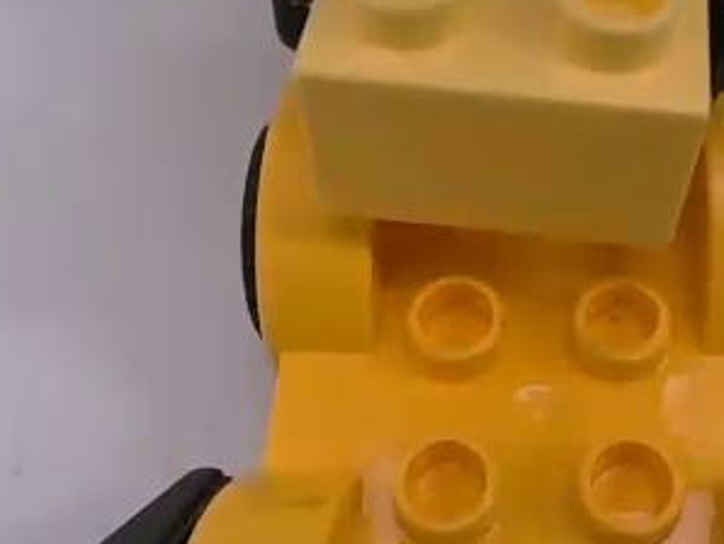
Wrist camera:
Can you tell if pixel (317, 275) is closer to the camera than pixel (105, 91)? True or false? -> true
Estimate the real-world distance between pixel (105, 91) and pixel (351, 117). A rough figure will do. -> about 79 mm
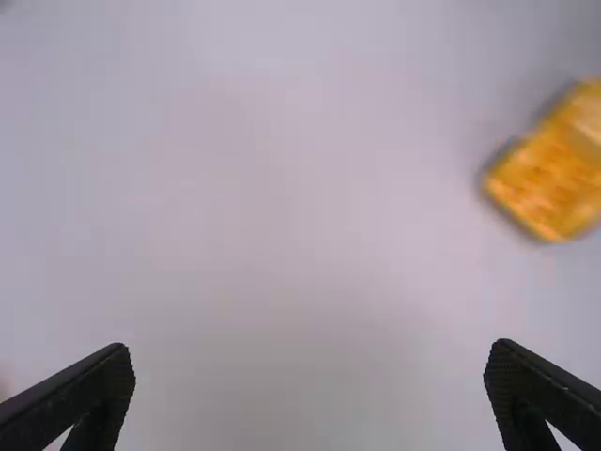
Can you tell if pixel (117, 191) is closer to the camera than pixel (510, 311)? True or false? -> false
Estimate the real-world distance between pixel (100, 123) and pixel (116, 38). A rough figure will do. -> about 71 mm
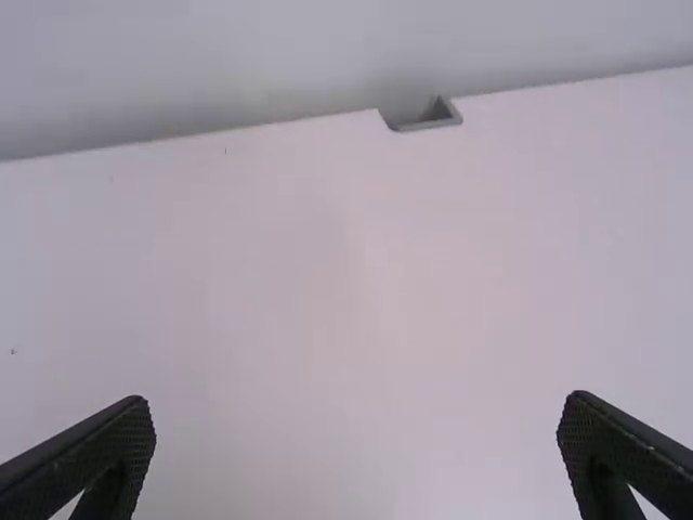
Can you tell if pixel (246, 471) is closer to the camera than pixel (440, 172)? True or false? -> true
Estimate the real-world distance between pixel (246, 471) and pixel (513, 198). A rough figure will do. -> about 248 mm
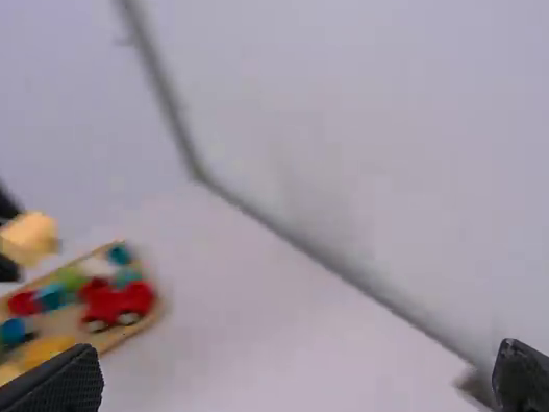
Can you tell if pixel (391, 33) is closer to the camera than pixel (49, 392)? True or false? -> false
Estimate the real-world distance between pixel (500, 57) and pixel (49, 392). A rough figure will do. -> about 265 mm
